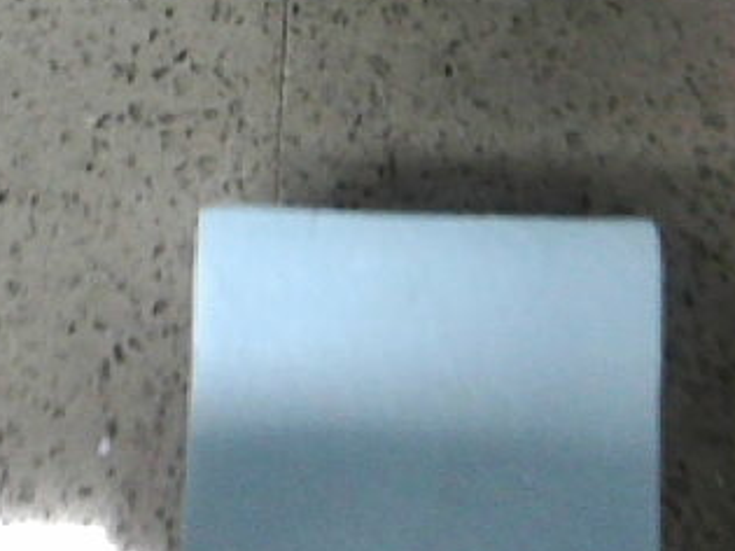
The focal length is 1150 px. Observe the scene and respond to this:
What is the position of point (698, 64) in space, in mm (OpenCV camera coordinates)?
(59, -38, 206)

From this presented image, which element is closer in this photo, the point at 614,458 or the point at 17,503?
the point at 614,458

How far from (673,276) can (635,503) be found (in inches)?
2.77

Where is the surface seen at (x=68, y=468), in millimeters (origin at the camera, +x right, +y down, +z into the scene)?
(-53, 34, 202)

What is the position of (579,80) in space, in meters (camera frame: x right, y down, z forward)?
(0.038, -0.035, 0.206)

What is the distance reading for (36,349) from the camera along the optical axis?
0.666 feet

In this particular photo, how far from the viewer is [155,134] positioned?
0.674 feet

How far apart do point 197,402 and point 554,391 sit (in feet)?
0.146

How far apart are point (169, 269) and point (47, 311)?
0.075ft

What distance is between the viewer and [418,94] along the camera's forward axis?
206mm

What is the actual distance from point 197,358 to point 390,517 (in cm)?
3.1

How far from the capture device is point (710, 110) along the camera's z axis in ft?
0.674

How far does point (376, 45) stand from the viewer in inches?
8.12

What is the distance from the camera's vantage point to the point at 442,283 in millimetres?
144

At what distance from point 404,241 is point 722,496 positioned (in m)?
0.091

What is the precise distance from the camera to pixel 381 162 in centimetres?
20.5

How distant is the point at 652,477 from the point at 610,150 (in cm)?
7.9

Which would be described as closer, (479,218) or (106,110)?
(479,218)

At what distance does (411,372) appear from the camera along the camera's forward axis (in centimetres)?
14.3

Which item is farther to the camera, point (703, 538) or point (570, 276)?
point (703, 538)

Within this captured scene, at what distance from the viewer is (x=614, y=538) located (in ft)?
0.466
